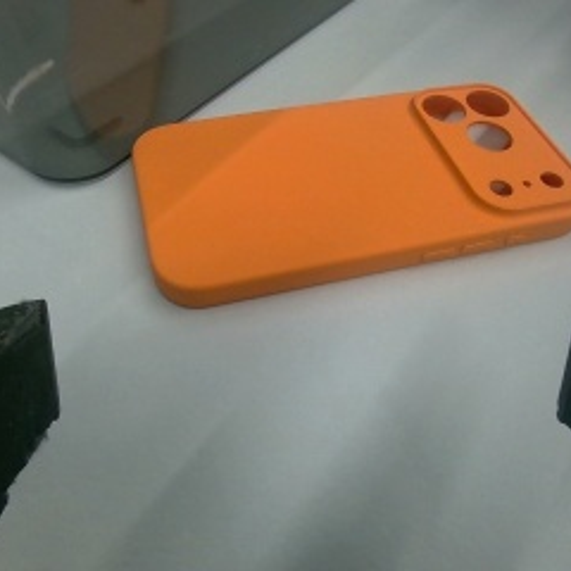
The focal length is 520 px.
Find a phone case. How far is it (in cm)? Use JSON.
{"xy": [353, 189], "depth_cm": 17.4}
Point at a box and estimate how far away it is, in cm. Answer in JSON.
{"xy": [53, 72], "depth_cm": 15.8}
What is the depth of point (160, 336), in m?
0.153
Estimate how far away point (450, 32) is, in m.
0.261
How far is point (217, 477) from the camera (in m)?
0.130
